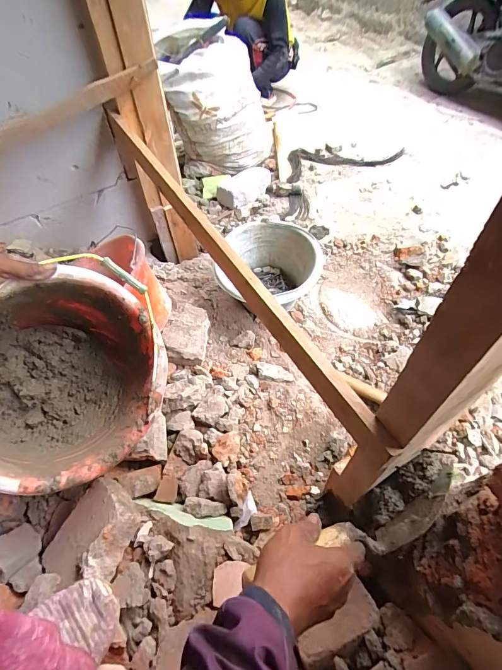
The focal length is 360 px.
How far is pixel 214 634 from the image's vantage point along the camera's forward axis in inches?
10.66

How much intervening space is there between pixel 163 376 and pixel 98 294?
0.157 m

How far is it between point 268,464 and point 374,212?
102.0 centimetres

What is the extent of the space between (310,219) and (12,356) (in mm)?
1047

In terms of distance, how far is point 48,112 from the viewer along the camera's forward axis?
2.627 ft

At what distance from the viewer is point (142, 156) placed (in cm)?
73.4

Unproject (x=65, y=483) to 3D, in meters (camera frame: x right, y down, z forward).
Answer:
(-0.243, 0.195, 0.477)

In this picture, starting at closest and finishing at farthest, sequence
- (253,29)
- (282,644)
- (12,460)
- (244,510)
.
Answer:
(282,644) → (12,460) → (244,510) → (253,29)

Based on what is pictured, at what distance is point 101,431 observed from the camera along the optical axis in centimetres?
57.6

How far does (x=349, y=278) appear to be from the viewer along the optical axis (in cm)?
112.4

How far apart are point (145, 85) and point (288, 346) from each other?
710 millimetres

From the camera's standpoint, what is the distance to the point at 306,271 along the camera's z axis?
1.001 meters

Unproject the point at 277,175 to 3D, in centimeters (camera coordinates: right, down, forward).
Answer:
(11.0, -67.4, 153.4)

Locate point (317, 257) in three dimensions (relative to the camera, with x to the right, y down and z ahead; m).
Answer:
(0.159, -0.185, 0.872)

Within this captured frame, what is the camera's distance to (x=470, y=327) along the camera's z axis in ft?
0.726

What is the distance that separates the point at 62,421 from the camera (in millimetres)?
599

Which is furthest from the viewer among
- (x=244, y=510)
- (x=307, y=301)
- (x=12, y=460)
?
(x=307, y=301)

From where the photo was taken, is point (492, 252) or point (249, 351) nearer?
point (492, 252)

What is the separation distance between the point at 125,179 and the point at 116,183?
0.094 feet

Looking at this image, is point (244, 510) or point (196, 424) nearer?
point (244, 510)

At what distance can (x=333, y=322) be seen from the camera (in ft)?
3.339

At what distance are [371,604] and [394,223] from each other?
1191mm

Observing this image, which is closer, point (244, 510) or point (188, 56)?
point (244, 510)
